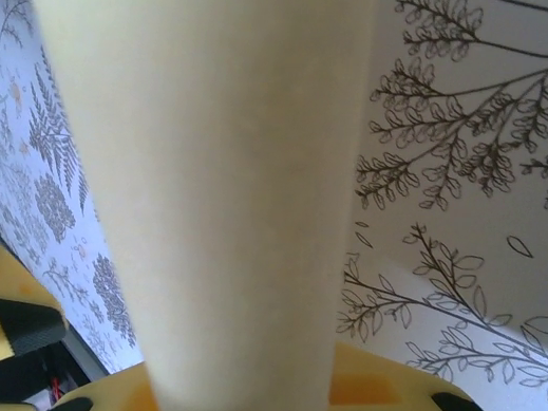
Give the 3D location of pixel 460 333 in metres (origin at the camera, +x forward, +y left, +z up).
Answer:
(0.104, -0.046, -0.031)

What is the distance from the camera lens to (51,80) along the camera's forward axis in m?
0.231

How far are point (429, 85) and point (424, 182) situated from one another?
0.022 m

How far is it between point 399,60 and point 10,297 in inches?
5.35

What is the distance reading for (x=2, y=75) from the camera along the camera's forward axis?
28.8cm

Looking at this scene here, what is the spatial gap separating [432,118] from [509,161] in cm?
1.8

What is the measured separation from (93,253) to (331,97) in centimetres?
25.8

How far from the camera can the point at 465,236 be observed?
9.5cm

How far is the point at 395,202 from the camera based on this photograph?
0.105 m

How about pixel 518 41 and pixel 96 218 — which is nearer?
pixel 518 41

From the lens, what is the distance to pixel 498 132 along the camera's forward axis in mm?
84

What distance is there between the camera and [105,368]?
0.324 meters

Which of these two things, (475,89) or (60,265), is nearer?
(475,89)

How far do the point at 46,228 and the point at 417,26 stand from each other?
32.0 centimetres

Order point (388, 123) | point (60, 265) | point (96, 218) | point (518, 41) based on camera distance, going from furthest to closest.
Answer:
1. point (60, 265)
2. point (96, 218)
3. point (388, 123)
4. point (518, 41)

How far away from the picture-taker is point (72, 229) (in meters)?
0.278

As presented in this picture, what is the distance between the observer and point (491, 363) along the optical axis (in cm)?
10.1

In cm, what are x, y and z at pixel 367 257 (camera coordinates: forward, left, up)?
(11.6, -2.6, -1.4)

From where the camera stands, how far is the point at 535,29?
7.5cm

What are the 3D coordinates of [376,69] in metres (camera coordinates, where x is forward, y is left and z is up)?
(0.097, -0.024, 0.032)

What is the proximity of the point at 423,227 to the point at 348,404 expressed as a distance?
0.155 ft

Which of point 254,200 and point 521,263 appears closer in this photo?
point 254,200

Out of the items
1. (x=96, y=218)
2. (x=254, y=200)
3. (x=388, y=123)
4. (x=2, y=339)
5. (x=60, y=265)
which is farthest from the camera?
(x=60, y=265)
